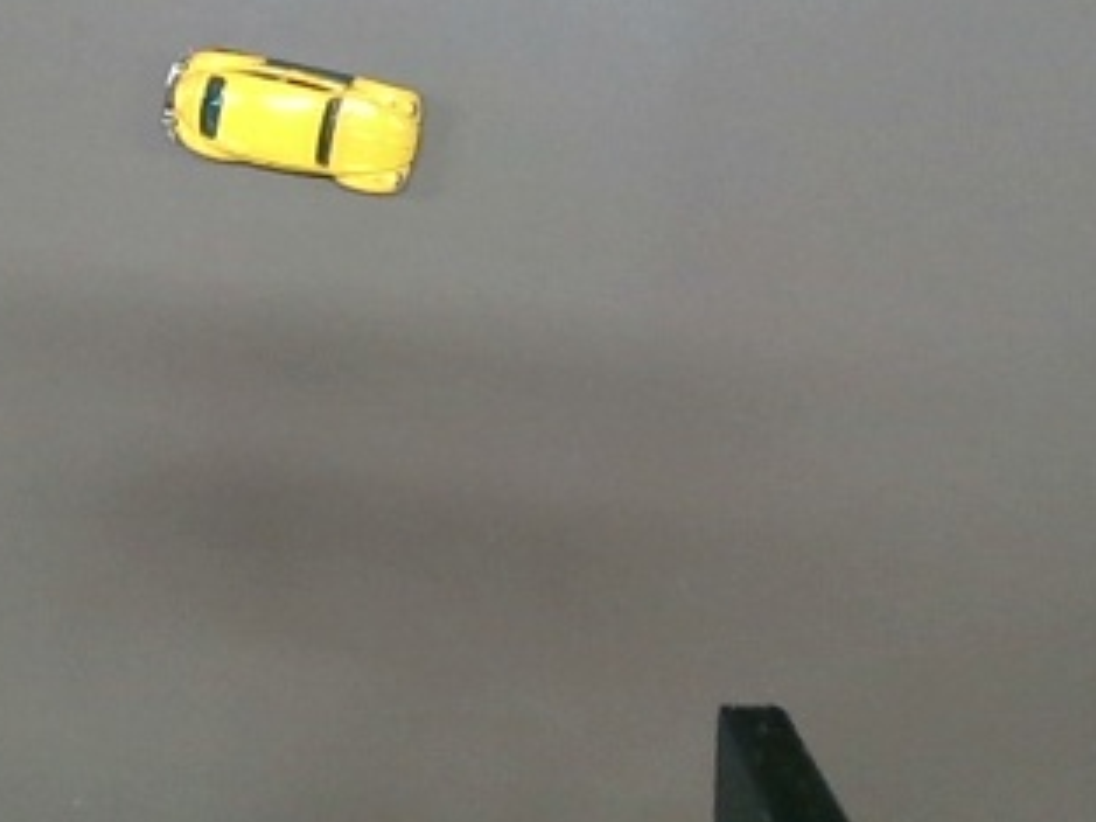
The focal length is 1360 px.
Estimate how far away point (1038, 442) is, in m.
0.61
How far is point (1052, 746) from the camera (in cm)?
63.9
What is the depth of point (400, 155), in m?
0.58
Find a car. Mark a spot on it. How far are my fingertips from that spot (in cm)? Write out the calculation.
Where the fingertips would meet: at (321, 734), depth ~ 16.4 cm
Car: at (236, 110), depth ~ 56.4 cm
Forward = object depth - fingertip depth = 56.4 - 16.4 = 40.0 cm
Right of the fingertips ~ -6.0 cm
Down from the fingertips ~ -10.8 cm
Distance = sqrt(forward**2 + right**2 + down**2) = sqrt(40.0**2 + (-6.0)**2 + (-10.8)**2) = 41.9 cm
